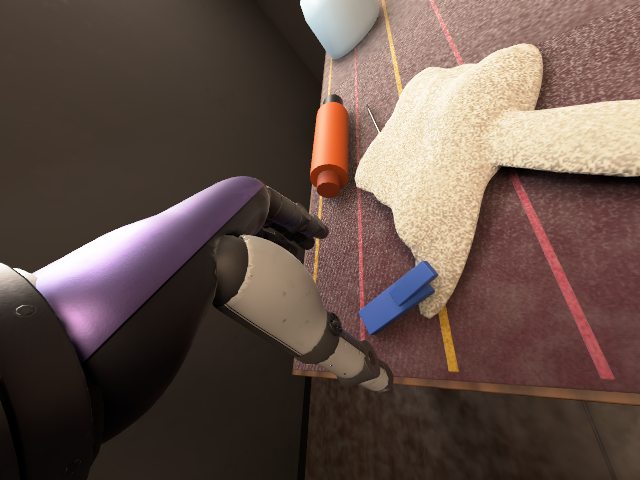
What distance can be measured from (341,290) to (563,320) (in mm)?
327

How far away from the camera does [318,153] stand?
1.979 ft

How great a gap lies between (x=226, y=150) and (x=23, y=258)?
37.18 inches

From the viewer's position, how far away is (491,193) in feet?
1.239

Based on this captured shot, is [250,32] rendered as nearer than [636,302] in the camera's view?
No

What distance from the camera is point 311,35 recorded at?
228.0 cm

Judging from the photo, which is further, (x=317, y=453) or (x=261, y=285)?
(x=317, y=453)

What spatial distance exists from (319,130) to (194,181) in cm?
79.6

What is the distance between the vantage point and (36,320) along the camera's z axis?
61 millimetres

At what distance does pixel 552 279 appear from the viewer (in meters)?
0.289

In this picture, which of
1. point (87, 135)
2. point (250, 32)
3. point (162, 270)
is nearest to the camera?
point (162, 270)

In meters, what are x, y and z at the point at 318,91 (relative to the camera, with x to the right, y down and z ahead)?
(-0.016, -1.614, 2.548)

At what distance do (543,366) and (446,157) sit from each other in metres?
0.316

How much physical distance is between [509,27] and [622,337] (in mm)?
605

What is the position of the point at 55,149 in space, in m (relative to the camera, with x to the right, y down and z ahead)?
(-0.905, -0.310, 0.802)

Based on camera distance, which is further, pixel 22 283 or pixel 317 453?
pixel 317 453

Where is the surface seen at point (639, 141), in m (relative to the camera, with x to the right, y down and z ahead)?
(0.345, -0.106, 0.253)

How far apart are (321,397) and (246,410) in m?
0.382

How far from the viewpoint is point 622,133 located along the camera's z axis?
0.869 feet

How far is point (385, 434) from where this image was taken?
0.959 m

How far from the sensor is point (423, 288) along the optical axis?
1.145 feet

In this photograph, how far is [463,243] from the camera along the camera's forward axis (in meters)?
0.353

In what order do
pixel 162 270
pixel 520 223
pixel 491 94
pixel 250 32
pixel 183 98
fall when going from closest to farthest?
pixel 162 270
pixel 520 223
pixel 491 94
pixel 183 98
pixel 250 32
